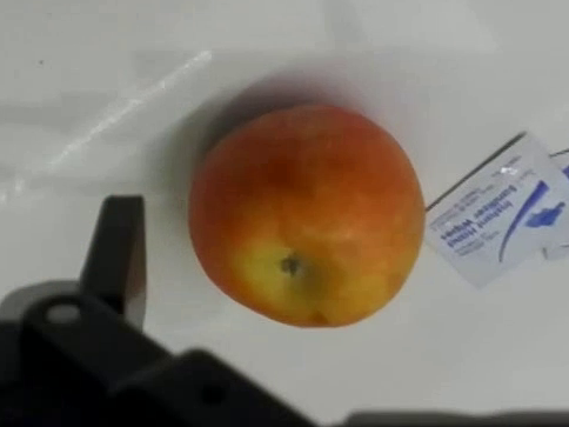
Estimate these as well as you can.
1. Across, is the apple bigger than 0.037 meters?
yes
